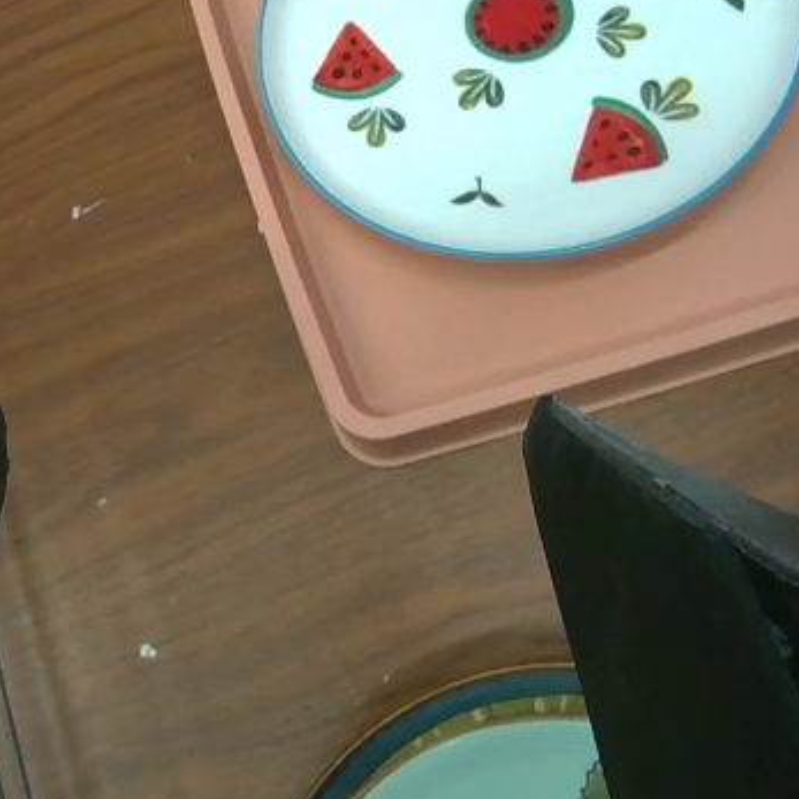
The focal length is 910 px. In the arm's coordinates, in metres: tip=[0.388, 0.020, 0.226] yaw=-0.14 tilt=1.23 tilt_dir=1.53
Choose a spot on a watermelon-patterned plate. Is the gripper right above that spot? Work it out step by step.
Watermelon-patterned plate: at (537, 26)
Spot straight below the gripper: (420, 540)
Offset right in the picture ≈ 0.061 m
Offset up in the picture ≈ 0.193 m
Picture right, in the arm's axes = (cos(yaw), sin(yaw)) = (cos(-0.14), sin(-0.14)) = (0.990, -0.140)
Picture up, in the arm's axes = (-sin(yaw), cos(yaw)) = (0.140, 0.990)
Move = offset right × picture right + offset up × picture up = 0.061 × (0.990, -0.140) + 0.193 × (0.140, 0.990) = (0.087, 0.183) m
Goal = tip + move = (0.388, 0.020) + (0.087, 0.183) = (0.475, 0.203) m
Distance to move = √(0.087² + 0.183²) = 0.203 m
Lined up (within 0.02 m)? 0.203 ≥ 0.02, so no
